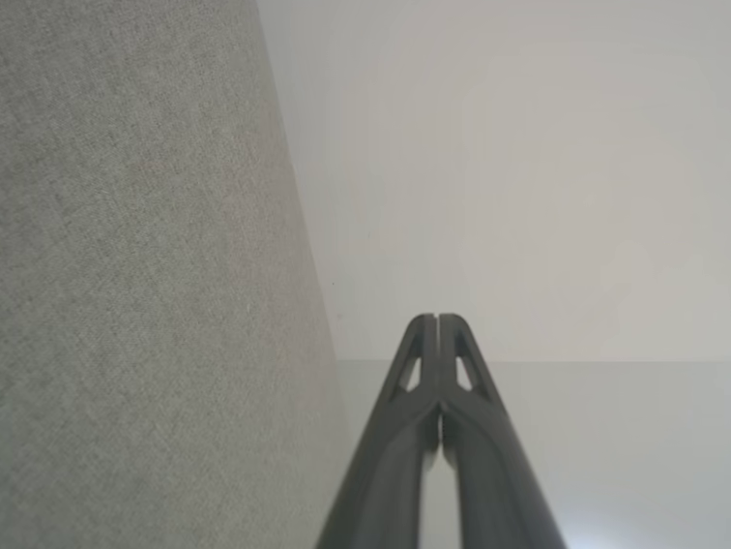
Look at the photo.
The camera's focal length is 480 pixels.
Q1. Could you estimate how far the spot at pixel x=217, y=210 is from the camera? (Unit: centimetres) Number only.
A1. 27.4

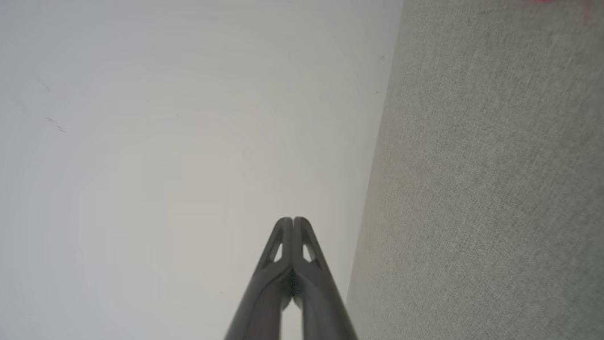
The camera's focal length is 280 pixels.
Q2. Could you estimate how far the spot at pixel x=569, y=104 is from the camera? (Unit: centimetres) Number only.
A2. 12.8

